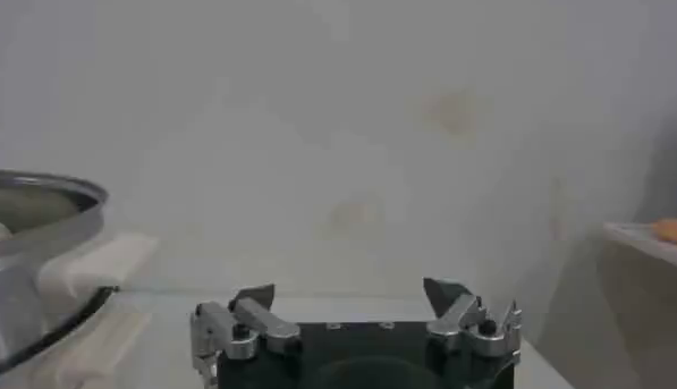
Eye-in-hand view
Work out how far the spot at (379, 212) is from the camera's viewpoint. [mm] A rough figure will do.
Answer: About 594 mm.
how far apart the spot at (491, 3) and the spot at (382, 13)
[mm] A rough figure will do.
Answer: About 161 mm.
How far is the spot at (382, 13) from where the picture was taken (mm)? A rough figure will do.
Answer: About 526 mm.
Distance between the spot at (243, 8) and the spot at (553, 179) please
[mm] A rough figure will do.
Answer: About 550 mm.
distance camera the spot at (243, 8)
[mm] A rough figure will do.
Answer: About 507 mm.
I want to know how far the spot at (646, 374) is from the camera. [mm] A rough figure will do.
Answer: About 724 mm.
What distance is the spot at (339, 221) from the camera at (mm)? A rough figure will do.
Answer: About 591 mm.
